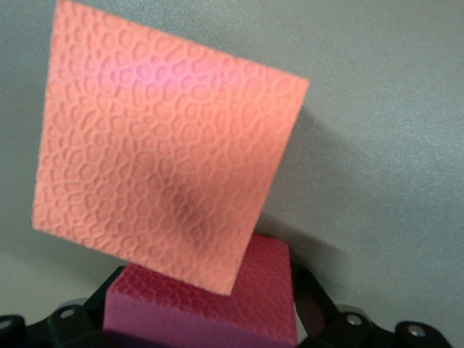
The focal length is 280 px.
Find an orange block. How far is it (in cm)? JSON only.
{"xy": [167, 130], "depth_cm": 6.6}
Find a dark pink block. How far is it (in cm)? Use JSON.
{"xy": [152, 307], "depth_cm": 8.3}
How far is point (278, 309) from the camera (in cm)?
9.4
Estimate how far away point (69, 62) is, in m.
0.065
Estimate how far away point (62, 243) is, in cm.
15.3
